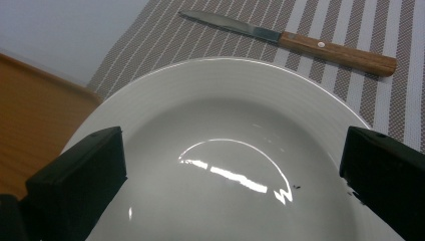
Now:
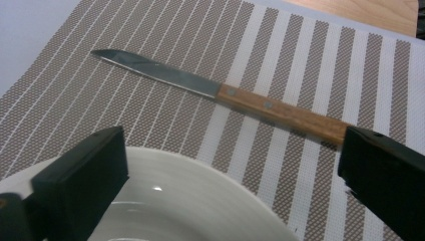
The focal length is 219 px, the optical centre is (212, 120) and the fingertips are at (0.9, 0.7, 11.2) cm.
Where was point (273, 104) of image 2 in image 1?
[325, 44]
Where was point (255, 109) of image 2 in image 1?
[310, 48]
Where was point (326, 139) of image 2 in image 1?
[370, 68]
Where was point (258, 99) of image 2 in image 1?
[313, 41]
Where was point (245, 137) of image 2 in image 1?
[302, 70]
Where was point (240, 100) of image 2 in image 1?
[298, 42]
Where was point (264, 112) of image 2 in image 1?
[318, 51]
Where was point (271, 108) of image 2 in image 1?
[323, 47]
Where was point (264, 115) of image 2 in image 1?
[317, 54]
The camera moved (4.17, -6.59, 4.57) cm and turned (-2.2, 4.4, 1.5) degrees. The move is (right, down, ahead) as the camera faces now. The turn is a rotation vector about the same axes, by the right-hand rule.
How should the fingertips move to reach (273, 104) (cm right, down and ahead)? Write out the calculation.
Match in image 1: (325, 44)
Lens distortion: small
With the camera's turn undone = (325, 44) rotated by (2.2, -4.4, -1.5) degrees = (304, 35)
Disparity in y = 35 − 104 = -69 px
Pixels from centre = 35 − 120 = -85 px
Depth = (focal length × move down − pixels from centre × move ahead) ÷ disparity = (219 × (-6.59) − (-85) × 4.57) ÷ (-69) = (-1443.21 − (-388.45)) ÷ (-69) = -1054.76 ÷ (-69) = 15.3 cm
Right of the camera = (x − centre x) × depth ÷ focal length = (273 − 212) × 15.3 ÷ 219 = 4.3 cm
Down from the camera = (y − centre y) × depth ÷ focal length = (104 − 120) × 15.3 ÷ 219 = -1.1 cm
Offset = (right, down, depth) − fingertips = (4.3, -1.1, 15.3) − (0.9, 0.7, 11.2) = (3.4, -1.8, 4.1) cm
Between the fingers? no
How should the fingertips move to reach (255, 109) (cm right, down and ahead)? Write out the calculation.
Match in image 1: (310, 48)
Lens distortion: small
With the camera's turn undone = (310, 48) rotated by (2.2, -4.4, -1.5) degrees = (290, 39)
Disparity in y = 39 − 109 = -70 px
Pixels from centre = 39 − 120 = -81 px
Depth = (focal length × move down − pixels from centre × move ahead) ÷ disparity = (219 × (-6.59) − (-81) × 4.57) ÷ (-70) = (-1443.21 − (-370.17)) ÷ (-70) = -1073.04 ÷ (-70) = 15.3 cm
Right of the camera = (x − centre x) × depth ÷ focal length = (255 − 212) × 15.3 ÷ 219 = 3.0 cm
Down from the camera = (y − centre y) × depth ÷ focal length = (109 − 120) × 15.3 ÷ 219 = -0.8 cm
Offset = (right, down, depth) − fingertips = (3.0, -0.8, 15.3) − (0.9, 0.7, 11.2) = (2.1, -1.5, 4.1) cm
Between the fingers? no
